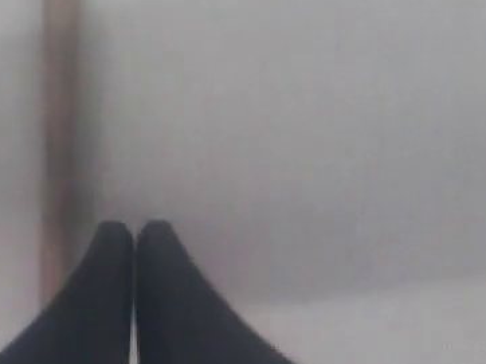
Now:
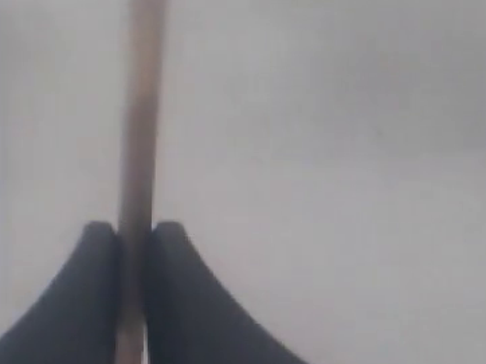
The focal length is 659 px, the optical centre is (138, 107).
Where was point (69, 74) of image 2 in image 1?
out of view
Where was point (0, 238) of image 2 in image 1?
out of view
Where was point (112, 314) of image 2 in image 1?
on the gripper
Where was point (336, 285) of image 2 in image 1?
out of view
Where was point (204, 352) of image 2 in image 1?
on the gripper
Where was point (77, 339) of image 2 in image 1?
on the gripper
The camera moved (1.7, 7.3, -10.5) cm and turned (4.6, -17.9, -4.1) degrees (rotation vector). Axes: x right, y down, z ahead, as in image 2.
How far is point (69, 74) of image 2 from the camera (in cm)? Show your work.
Match in image 1: out of view, so can't triangulate
Estimated depth ≈ 26.0 cm
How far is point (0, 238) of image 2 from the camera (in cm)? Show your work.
Match in image 1: out of view, so can't triangulate
Estimated depth ≈ 31.1 cm
